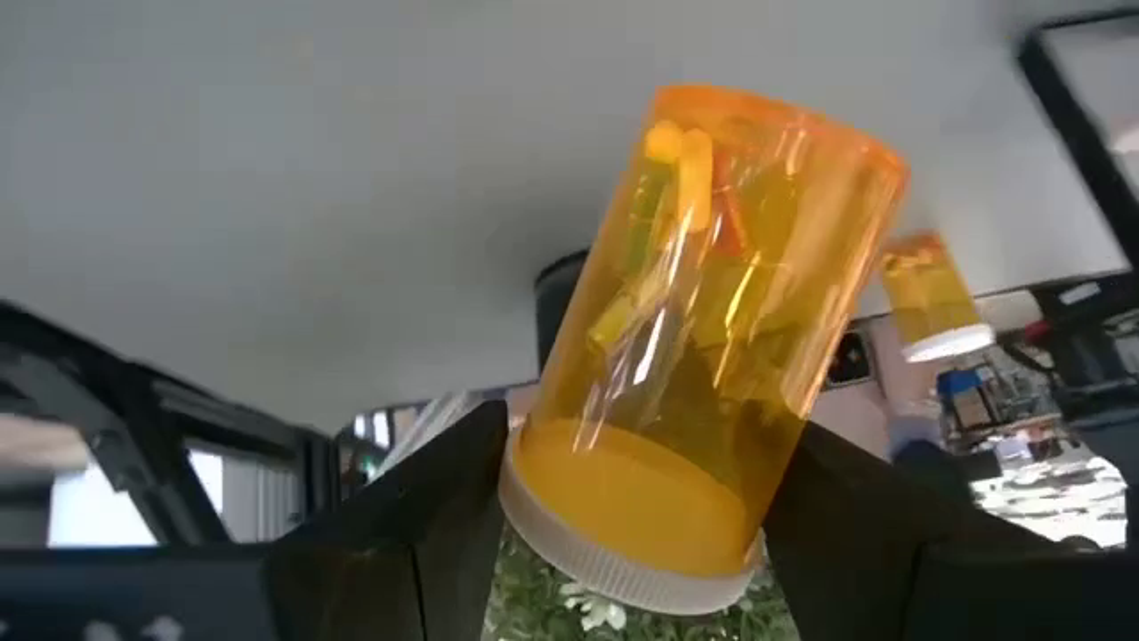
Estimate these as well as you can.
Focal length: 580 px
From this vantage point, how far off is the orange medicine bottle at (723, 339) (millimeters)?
75 millimeters.

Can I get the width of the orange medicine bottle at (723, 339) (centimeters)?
3.6 centimeters.

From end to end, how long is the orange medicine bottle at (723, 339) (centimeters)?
6.7 centimeters.

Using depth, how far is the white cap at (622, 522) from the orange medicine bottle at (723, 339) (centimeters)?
2.7 centimeters.

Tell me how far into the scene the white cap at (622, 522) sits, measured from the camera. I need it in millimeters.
75 millimeters.

